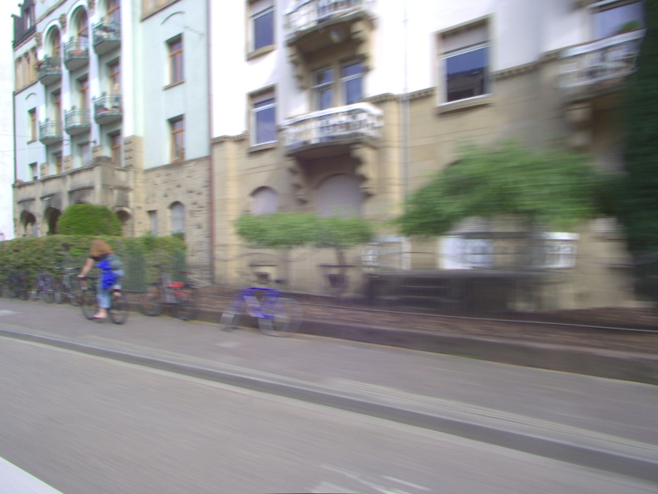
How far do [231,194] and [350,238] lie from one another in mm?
8602

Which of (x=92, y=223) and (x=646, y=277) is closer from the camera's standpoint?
(x=646, y=277)

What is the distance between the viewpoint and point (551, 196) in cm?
544

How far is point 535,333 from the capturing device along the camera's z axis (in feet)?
18.4

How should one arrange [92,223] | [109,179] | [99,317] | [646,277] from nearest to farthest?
[646,277] < [99,317] < [92,223] < [109,179]

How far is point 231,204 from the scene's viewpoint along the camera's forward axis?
15982 mm

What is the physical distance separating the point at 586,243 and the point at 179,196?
15285mm

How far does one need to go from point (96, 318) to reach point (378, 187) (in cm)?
822

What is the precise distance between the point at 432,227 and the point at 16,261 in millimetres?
13926

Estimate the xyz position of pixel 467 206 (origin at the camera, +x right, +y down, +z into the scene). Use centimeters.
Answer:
(201, -56, 597)

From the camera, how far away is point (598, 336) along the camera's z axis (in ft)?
17.8

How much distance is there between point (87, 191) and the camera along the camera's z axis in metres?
18.2

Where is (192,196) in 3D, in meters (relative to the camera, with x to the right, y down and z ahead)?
(-5.93, -2.11, 17.30)

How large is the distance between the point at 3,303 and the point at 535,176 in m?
14.2

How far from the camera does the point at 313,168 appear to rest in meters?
13.6

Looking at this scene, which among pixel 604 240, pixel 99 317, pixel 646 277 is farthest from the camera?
pixel 604 240

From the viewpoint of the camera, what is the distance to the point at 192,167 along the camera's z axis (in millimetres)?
17343

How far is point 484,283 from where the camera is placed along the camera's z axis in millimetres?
8350

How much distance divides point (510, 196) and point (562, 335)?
1909 mm

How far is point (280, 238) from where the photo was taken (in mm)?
8711

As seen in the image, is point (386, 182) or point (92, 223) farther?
point (92, 223)

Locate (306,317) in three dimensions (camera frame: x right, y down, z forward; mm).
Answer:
(-402, 1221, 7288)
